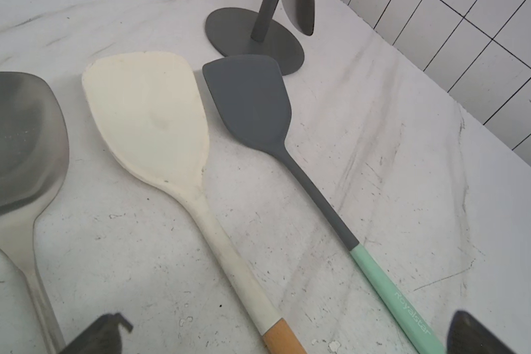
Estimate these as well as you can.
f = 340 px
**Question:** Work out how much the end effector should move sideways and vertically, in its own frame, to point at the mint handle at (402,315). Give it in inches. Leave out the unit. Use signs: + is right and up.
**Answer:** (4.0, -5.8)

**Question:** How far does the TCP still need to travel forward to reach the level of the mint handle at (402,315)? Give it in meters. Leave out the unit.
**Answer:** 0.113

